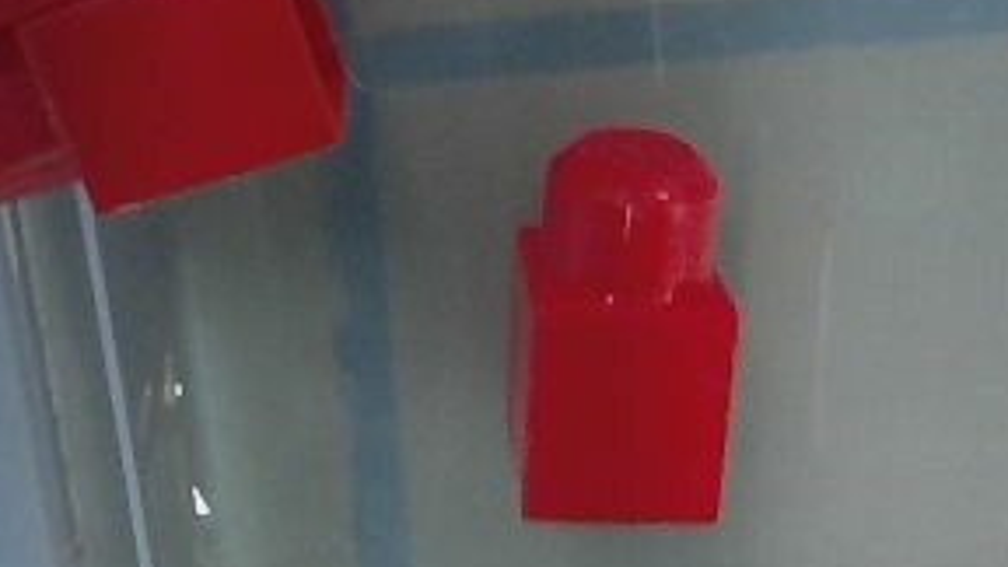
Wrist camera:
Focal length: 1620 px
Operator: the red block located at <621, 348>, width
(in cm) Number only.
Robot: 3.2
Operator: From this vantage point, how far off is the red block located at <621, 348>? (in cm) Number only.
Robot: 23.8
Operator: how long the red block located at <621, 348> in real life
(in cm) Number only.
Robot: 5.9
